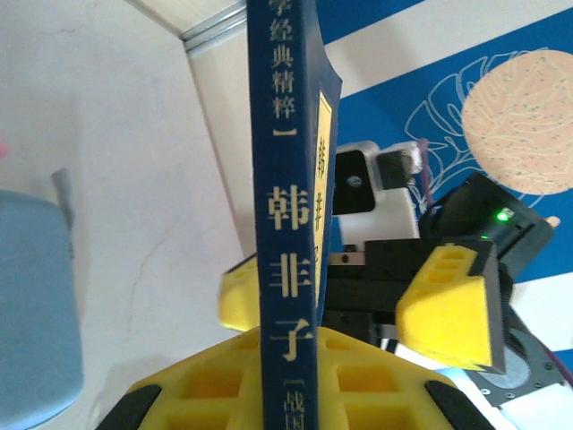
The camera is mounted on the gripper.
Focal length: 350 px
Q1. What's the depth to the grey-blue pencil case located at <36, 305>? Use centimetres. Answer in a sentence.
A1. In camera coordinates, the grey-blue pencil case located at <36, 305> has a depth of 26.0 cm.

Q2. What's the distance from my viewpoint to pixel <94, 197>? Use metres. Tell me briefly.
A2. The camera sees pixel <94, 197> at a depth of 0.387 m.

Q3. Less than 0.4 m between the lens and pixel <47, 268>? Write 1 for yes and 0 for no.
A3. 1

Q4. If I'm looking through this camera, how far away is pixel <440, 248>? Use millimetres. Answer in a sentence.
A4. Seen from the camera, pixel <440, 248> lies at a depth of 173 mm.

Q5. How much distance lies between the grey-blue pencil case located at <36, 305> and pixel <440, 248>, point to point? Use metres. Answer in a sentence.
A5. The real-world distance between the grey-blue pencil case located at <36, 305> and pixel <440, 248> is approximately 0.282 m.

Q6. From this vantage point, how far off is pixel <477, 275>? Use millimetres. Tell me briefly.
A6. Pixel <477, 275> has a depth from the camera of 139 mm.

